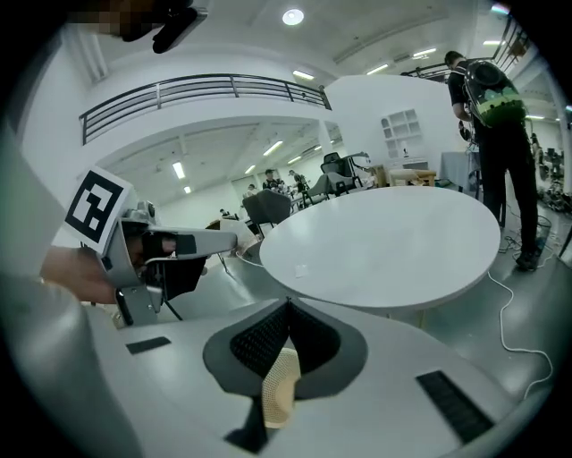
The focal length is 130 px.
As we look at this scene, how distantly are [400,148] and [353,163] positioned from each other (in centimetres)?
149.7

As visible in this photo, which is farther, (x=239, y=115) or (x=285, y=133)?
(x=285, y=133)

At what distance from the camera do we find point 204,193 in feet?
17.014

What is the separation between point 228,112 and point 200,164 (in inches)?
95.17

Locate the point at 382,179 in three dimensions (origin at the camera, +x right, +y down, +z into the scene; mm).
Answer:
(2625, -1430, 3195)

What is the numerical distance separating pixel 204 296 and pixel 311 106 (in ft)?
15.940

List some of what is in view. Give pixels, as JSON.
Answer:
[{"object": "mesh trash can", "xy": [276, 394]}, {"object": "round white table", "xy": [402, 237]}]

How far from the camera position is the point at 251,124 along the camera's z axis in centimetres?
283.1

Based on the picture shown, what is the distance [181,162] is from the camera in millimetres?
2924

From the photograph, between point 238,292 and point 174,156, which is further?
point 174,156

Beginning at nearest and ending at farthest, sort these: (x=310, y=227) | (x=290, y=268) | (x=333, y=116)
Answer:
(x=290, y=268)
(x=310, y=227)
(x=333, y=116)

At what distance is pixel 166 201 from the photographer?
434.6 cm

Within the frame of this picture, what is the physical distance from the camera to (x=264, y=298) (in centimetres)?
110.9

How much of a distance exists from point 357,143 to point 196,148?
456.1cm

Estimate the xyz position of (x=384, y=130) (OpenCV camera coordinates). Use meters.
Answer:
(2.563, -2.670, 2.622)

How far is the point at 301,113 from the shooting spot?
2.800 m

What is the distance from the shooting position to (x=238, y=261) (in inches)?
79.55

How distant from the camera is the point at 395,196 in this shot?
1.084 ft
